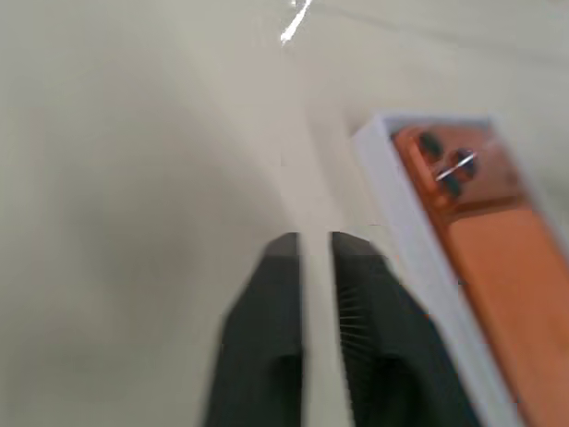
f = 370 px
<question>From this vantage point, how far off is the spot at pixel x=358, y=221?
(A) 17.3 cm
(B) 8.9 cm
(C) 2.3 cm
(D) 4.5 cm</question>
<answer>(A) 17.3 cm</answer>
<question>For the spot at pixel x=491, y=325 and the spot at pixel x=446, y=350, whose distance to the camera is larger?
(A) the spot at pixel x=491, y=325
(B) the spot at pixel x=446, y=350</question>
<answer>(A) the spot at pixel x=491, y=325</answer>
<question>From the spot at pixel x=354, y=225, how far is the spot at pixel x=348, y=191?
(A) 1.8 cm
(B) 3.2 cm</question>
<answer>(A) 1.8 cm</answer>
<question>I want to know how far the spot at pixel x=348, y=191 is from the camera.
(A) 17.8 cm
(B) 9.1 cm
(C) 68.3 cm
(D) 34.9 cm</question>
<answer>(A) 17.8 cm</answer>
